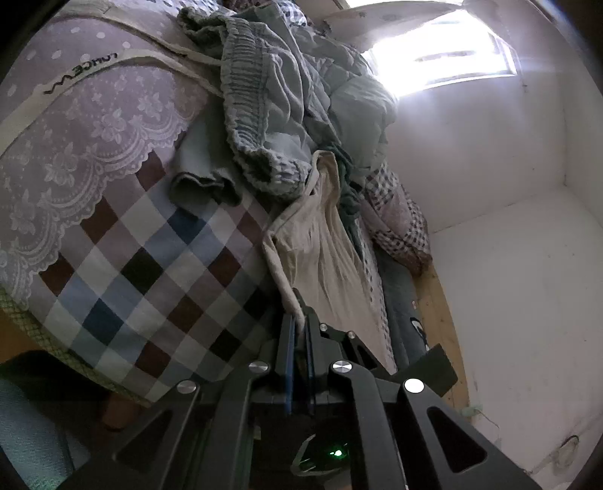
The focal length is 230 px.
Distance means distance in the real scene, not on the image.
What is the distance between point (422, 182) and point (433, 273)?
67.8 centimetres

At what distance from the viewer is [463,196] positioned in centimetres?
148.0

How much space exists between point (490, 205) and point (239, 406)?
2290mm

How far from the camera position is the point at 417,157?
4.420 ft

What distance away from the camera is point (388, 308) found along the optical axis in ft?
3.71

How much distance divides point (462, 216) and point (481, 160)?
0.54 meters

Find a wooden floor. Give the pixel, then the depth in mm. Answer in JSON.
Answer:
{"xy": [441, 320], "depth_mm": 1229}

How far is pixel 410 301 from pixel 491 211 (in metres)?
1.33

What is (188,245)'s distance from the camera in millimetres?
159

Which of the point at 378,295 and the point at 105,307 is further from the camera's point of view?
the point at 378,295

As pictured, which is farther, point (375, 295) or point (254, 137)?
point (375, 295)

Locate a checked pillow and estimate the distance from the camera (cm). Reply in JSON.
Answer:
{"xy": [399, 225], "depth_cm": 118.3}

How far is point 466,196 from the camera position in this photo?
1.48 m

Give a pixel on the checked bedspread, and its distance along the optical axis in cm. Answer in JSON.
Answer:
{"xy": [150, 286], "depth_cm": 14.0}

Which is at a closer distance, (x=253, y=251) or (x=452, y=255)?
(x=253, y=251)

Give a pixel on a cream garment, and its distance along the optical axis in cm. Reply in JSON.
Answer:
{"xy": [323, 245], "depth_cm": 32.3}

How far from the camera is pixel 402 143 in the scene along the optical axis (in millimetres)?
1301

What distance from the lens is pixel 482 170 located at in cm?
128.8

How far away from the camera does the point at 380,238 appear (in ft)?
4.16

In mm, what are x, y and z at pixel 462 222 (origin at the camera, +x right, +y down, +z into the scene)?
(1456, -344, 1644)

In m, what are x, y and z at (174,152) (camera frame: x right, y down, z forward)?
(-0.095, -0.084, 0.148)
